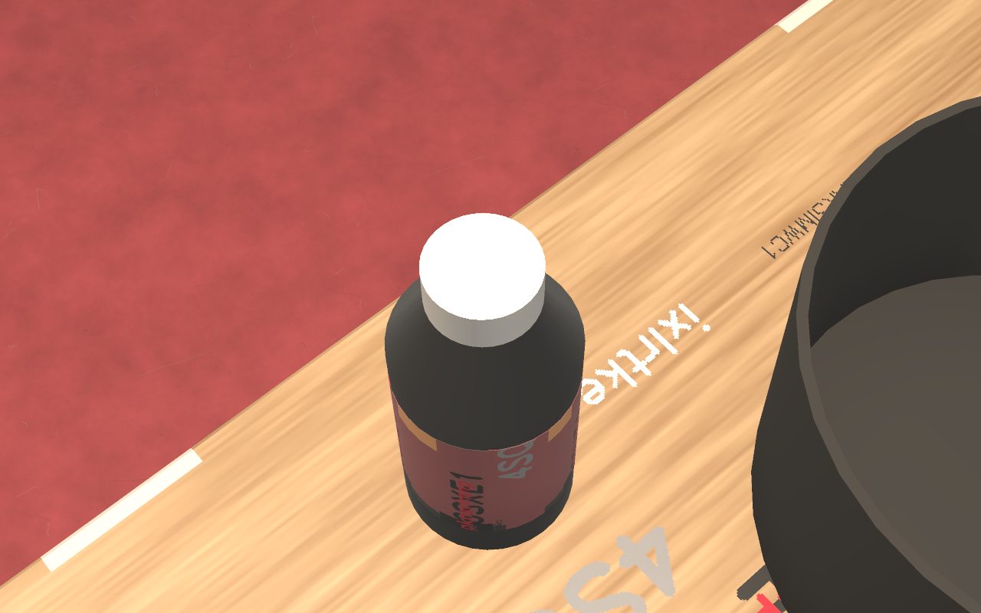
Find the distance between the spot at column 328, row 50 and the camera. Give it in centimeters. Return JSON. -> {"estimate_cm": 151}
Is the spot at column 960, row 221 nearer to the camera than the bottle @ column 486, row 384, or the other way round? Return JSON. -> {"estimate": "bottle @ column 486, row 384"}
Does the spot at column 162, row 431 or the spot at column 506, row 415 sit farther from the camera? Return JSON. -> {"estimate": "spot at column 162, row 431"}
